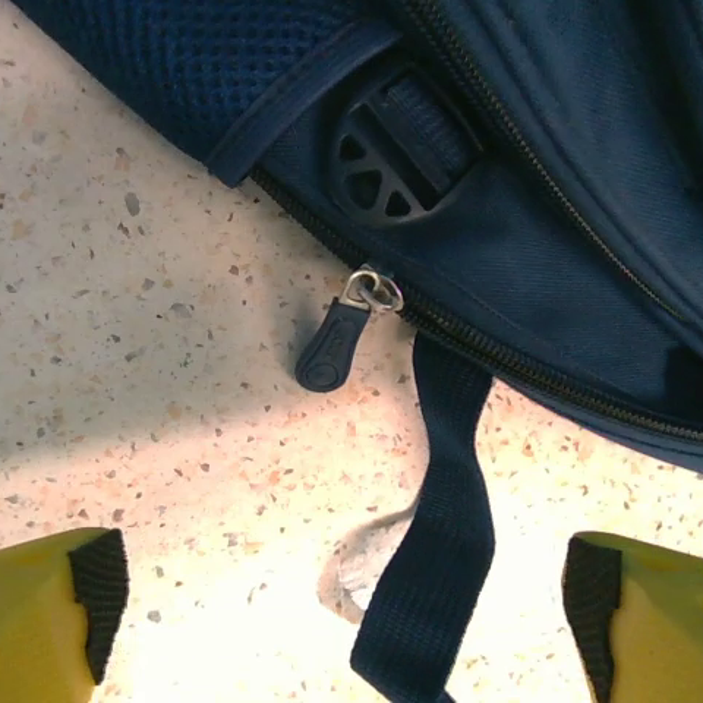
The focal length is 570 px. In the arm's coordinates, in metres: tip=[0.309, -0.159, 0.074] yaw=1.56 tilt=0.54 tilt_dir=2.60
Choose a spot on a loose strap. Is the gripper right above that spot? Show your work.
Loose strap: pixel (443, 527)
Going straight down, the gripper lands at: (274, 476)
Offset right in the image ≈ 0.042 m
Offset up in the image ≈ -0.014 m
Image right, in the arm's axes = (cos(yaw), sin(yaw)) = (cos(1.56), sin(1.56)) = (0.011, 1.000)
Image up, in the arm's axes = (-sin(yaw), cos(yaw)) = (-1.000, 0.011)
Move = offset right × image right + offset up × image up = 0.042 × (0.011, 1.000) + (-0.014) × (-1.000, 0.011) = (0.014, 0.042) m
New position = tip + move = (0.309, -0.159) + (0.014, 0.042) = (0.323, -0.117) m
Distance to move = √(0.014² + 0.042²) = 0.044 m
Lined up (within 0.02 m)? 0.044 ≥ 0.02, so no
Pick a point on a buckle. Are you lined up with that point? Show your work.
Buckle: pixel (399, 147)
Going straight down, the gripper lands at: (274, 476)
Offset right in the image ≈ 0.019 m
Offset up in the image ≈ 0.076 m
Image right, in the arm's axes = (cos(yaw), sin(yaw)) = (cos(1.56), sin(1.56)) = (0.011, 1.000)
Image up, in the arm's axes = (-sin(yaw), cos(yaw)) = (-1.000, 0.011)
Move = offset right × image right + offset up × image up = 0.019 × (0.011, 1.000) + 0.076 × (-1.000, 0.011) = (-0.076, 0.020) m
New position = tip + move = (0.309, -0.159) + (-0.076, 0.020) = (0.233, -0.139) m
Distance to move = √((-0.076)² + 0.020²) = 0.079 m
Lined up (within 0.02 m)? 0.079 ≥ 0.02, so no
